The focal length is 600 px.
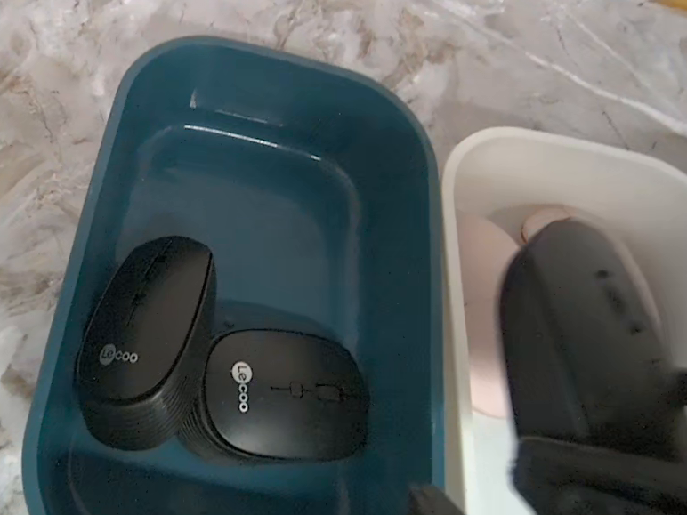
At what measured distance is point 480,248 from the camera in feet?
1.157

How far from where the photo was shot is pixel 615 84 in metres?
0.494

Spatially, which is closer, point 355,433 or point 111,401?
point 111,401

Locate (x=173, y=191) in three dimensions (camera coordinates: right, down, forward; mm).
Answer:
(-96, -34, 324)

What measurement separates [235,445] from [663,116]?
1.276ft

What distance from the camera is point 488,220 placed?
14.67 inches

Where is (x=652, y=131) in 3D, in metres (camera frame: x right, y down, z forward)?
(0.203, -0.086, 0.488)

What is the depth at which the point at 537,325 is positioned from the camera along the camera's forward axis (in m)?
0.184

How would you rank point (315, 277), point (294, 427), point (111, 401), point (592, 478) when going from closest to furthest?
point (592, 478) < point (111, 401) < point (294, 427) < point (315, 277)

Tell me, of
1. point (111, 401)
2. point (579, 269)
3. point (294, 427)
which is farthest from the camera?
point (294, 427)

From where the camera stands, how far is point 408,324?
0.304 meters

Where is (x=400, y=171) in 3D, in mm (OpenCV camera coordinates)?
(26, -43, 336)

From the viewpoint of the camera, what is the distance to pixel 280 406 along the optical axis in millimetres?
284

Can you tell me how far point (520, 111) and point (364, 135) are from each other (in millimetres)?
152

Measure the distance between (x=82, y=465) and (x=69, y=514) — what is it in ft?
0.068

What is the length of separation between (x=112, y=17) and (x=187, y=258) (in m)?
0.179

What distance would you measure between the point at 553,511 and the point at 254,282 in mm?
183

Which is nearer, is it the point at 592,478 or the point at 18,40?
the point at 592,478

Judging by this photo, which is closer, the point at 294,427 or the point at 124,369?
the point at 124,369

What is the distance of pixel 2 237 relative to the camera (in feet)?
0.930

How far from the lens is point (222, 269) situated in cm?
32.2

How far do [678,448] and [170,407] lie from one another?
166 mm

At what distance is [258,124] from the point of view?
0.346 metres
